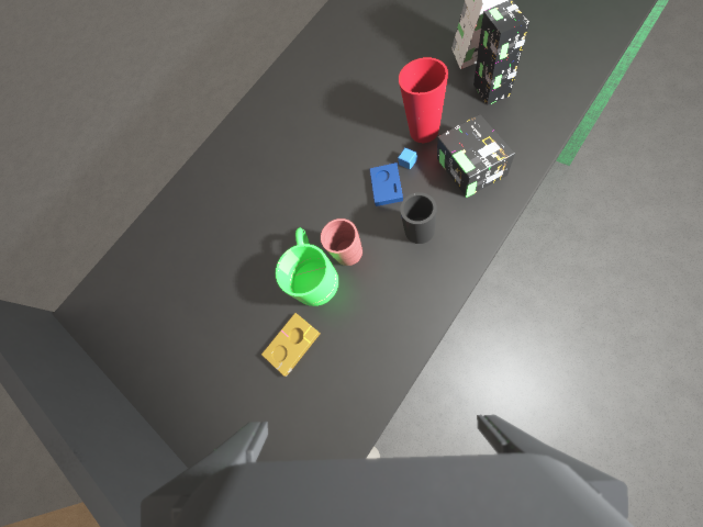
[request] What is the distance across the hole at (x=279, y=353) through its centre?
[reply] 2.4 cm
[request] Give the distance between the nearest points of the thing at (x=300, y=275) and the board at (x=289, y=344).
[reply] 1.8 cm
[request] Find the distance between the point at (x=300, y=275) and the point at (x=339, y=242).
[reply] 8.1 cm
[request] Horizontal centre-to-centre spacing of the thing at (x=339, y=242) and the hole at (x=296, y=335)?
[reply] 15.0 cm
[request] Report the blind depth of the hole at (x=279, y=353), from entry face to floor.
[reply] 0.4 cm
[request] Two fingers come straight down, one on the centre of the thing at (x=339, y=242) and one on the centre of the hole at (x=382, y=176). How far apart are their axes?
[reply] 13.9 cm
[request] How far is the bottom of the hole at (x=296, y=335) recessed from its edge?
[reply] 0.8 cm
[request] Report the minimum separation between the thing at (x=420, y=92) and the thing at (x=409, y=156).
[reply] 3.0 cm
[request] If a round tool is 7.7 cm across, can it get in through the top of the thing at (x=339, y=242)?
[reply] No
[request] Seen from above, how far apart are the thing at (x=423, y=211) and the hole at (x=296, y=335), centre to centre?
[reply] 24.4 cm
